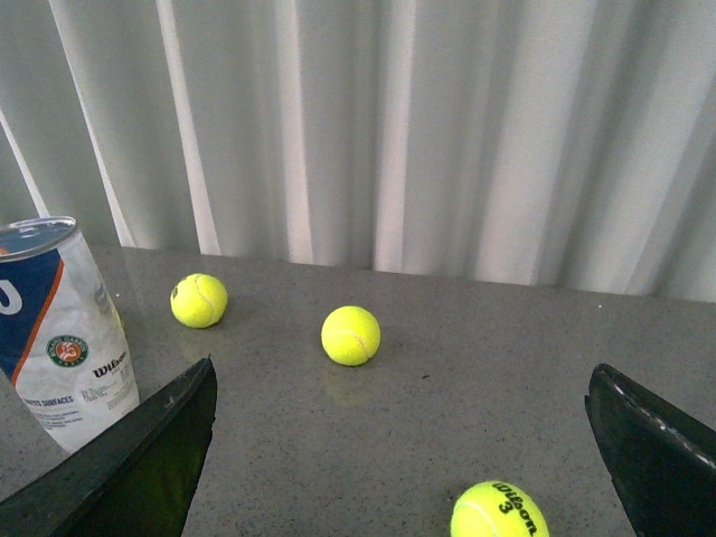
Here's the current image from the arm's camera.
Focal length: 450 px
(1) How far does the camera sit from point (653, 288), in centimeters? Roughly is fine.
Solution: About 69 cm.
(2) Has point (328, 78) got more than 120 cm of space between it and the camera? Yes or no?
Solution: no
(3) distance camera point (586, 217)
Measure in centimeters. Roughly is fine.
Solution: About 66 cm.
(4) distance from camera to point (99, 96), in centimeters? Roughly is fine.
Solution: 61 cm from the camera.
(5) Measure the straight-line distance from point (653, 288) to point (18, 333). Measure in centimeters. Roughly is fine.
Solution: 80 cm
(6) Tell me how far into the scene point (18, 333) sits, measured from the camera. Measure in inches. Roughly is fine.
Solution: I'd say 12 in.
